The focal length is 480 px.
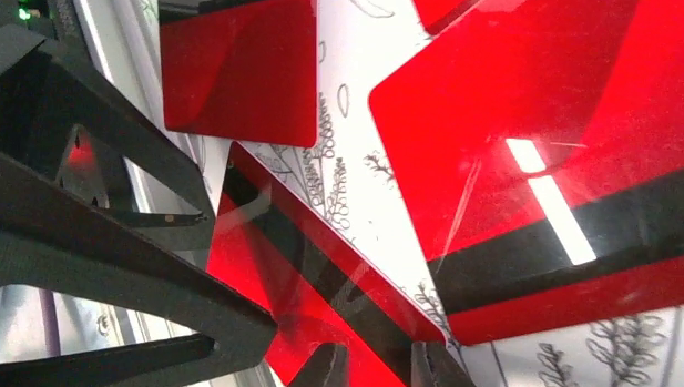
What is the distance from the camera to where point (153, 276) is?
0.097 metres

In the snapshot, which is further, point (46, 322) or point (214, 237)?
point (46, 322)

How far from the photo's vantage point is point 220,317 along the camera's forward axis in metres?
0.111

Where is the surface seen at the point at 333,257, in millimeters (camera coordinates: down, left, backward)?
(15, 2, -115)

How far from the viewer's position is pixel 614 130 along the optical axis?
0.212ft

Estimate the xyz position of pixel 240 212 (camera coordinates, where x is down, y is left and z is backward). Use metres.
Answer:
(0.006, 0.030, -0.145)

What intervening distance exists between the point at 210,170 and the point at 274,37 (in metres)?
0.053

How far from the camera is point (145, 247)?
0.323 feet

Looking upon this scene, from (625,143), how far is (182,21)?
139mm

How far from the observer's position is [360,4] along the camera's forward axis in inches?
3.89

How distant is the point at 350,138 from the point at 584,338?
61 mm

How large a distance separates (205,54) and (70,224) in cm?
7.8

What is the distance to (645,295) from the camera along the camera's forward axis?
64 millimetres

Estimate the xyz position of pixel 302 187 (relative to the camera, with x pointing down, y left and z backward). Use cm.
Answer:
(-0.1, 1.0, -12.1)

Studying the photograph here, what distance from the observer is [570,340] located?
7.3cm

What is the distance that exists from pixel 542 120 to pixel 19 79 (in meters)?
0.125

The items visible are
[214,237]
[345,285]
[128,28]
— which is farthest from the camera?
[128,28]

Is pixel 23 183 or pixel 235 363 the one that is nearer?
pixel 23 183

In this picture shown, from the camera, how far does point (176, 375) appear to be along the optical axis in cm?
11.5

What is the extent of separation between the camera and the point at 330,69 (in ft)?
0.353

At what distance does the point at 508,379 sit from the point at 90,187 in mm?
193

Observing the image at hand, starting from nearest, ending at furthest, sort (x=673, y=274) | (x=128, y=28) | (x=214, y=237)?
1. (x=673, y=274)
2. (x=214, y=237)
3. (x=128, y=28)

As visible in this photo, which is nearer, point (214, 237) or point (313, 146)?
point (313, 146)
